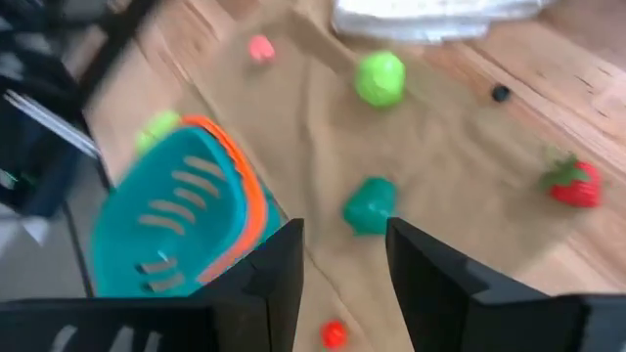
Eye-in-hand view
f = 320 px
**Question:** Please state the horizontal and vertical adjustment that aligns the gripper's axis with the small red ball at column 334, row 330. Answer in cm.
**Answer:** The alignment correction needed for the small red ball at column 334, row 330 in the gripper's own frame is 0.5 centimetres to the right and 18.5 centimetres down.

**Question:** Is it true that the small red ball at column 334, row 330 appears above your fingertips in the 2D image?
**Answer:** No.

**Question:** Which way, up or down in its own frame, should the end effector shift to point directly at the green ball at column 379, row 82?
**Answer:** To aim directly at the green ball at column 379, row 82, the end effector must shift, in its own frame, up.

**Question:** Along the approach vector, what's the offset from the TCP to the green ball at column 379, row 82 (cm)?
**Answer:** Looks like 21.6 centimetres.

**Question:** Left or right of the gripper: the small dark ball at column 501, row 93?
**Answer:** Pretty sure it's right.

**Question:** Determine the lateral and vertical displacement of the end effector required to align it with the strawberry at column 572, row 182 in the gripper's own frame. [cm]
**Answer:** To line the gripper up with the strawberry at column 572, row 182 in its own frame, it should move 16.8 centimetres to the right and 2.6 centimetres down.

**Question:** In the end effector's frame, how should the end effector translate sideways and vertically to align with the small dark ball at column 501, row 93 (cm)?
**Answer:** Go 14.9 centimetres to the right and 2.7 centimetres up.

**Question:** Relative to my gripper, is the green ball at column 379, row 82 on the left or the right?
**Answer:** Right, no doubt.

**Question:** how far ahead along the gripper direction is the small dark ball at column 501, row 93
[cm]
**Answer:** About 18.7 centimetres, forward only.

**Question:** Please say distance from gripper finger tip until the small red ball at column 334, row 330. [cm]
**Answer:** Something like 22.8 centimetres.

